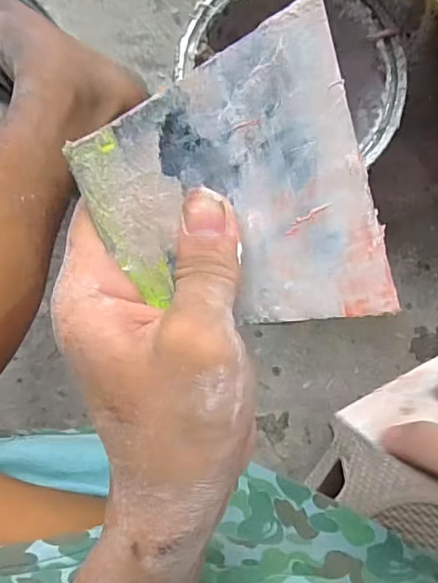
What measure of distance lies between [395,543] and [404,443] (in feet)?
0.55

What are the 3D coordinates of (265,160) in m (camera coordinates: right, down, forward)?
(0.017, -0.048, 0.186)

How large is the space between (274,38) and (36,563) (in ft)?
0.91

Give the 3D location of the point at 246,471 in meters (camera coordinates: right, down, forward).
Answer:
(0.020, 0.133, 0.373)

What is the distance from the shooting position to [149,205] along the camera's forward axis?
0.19m

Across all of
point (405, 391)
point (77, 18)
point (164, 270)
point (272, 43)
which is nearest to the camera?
point (272, 43)

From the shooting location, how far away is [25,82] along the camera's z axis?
45.1cm

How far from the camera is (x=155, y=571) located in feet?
0.59

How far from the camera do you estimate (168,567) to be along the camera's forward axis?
18.2cm

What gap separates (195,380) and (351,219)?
0.09 metres

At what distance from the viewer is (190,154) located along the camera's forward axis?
184mm

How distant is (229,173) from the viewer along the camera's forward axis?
0.614 ft

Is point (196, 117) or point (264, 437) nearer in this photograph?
point (196, 117)

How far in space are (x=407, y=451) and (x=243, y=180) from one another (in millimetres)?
135

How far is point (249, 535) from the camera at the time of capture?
324mm

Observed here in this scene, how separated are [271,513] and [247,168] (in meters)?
0.25

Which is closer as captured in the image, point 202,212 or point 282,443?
point 202,212

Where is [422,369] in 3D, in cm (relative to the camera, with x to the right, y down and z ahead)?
(10.9, 4.2, 27.0)

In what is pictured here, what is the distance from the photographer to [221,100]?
0.18 metres

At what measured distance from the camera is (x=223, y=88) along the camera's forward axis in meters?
0.18

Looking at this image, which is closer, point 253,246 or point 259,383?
point 253,246

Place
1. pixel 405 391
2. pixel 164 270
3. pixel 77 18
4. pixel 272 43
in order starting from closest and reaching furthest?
pixel 272 43 < pixel 164 270 < pixel 405 391 < pixel 77 18

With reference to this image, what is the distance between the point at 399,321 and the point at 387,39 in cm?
31.8
